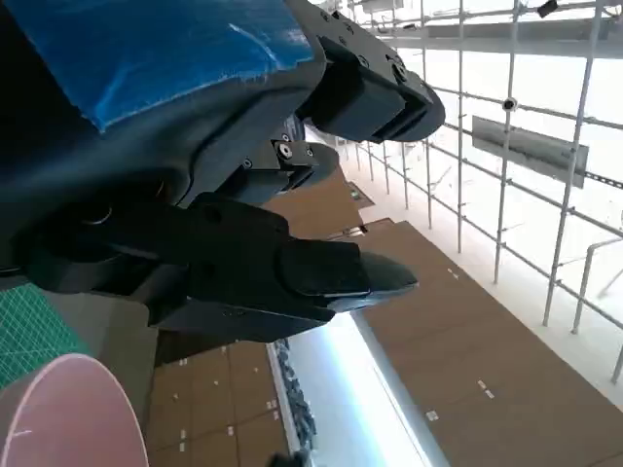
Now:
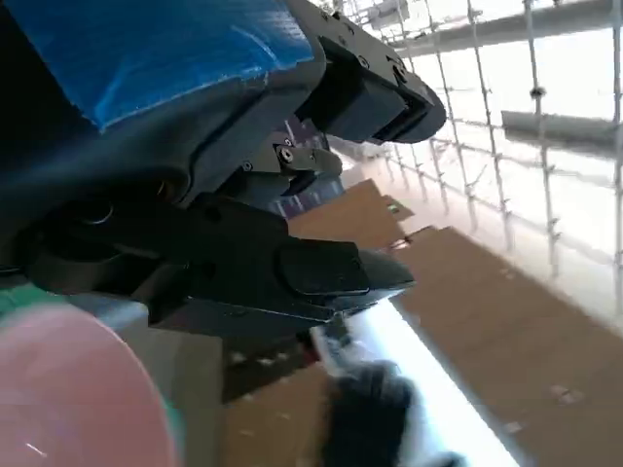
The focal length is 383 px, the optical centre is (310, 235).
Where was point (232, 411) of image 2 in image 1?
[164, 374]
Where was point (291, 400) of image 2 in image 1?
[227, 370]
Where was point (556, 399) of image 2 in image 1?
[477, 394]
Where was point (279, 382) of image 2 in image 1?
[219, 350]
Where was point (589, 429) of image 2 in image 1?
[501, 423]
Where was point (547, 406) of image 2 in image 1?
[469, 399]
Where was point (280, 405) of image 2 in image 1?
[215, 373]
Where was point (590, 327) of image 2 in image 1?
[518, 332]
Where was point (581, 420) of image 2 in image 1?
[496, 415]
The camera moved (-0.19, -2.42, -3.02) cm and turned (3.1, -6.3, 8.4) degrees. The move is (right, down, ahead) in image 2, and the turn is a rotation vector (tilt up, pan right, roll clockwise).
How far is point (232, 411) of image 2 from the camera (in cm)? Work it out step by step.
Same point in image 1: (164, 374)
Lens distortion: small
With the camera's turn undone = (164, 374) rotated by (-3.1, 6.3, -8.4) degrees = (230, 410)
Disparity in x = 230 − 232 = -2 px, too small to triangulate
Depth by eye ≈ 265.5 cm
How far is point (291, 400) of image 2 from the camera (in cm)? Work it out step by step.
Same point in image 1: (227, 370)
Lens distortion: small
With the camera's turn undone = (227, 370) rotated by (-3.1, 6.3, -8.4) degrees = (291, 399)
Disparity in y = 399 − 400 = -1 px, too small to triangulate
Depth by eye ≈ 255.7 cm
